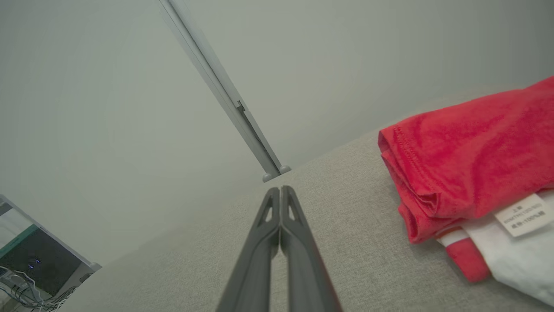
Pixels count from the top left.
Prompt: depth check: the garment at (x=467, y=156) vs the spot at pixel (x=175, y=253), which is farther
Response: the spot at pixel (x=175, y=253)

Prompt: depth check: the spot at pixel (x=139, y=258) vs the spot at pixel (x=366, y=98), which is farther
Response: the spot at pixel (x=366, y=98)

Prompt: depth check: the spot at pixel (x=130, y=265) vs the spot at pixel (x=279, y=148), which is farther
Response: the spot at pixel (x=279, y=148)

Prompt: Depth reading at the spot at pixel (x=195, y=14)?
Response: ~565 mm

